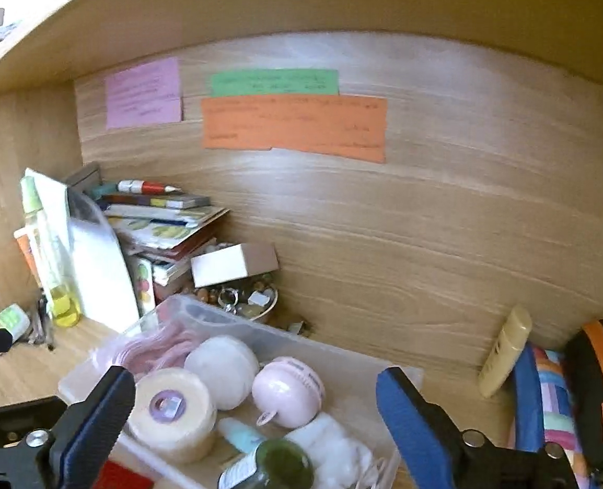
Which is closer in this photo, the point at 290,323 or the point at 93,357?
the point at 93,357

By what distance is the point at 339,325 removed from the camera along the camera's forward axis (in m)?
0.386

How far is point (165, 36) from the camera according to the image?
10.21 inches

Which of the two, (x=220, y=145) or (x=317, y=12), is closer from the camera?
(x=317, y=12)

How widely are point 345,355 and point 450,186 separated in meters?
0.186

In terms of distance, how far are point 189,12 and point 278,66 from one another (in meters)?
0.115

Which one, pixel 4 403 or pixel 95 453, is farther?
pixel 4 403

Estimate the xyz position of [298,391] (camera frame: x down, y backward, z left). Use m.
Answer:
(0.114, -0.234, 0.000)

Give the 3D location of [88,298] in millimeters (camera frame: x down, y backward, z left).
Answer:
(67, -364, 286)

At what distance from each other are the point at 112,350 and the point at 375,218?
28.3cm

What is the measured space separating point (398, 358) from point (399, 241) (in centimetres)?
14.2

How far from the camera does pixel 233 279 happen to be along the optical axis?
0.353 m

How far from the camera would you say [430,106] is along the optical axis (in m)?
0.266

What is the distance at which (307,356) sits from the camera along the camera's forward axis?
0.268 meters

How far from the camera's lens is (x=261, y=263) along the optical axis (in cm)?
34.8

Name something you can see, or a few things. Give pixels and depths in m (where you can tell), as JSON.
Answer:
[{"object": "striped pencil case", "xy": [557, 418]}, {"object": "white round puff", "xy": [222, 364], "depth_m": 0.254}, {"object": "cream tube", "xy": [505, 350], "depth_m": 0.267}, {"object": "dark green jar", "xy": [275, 476], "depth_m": 0.140}]

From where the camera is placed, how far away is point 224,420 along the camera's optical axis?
0.252 meters

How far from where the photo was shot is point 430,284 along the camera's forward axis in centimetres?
32.8
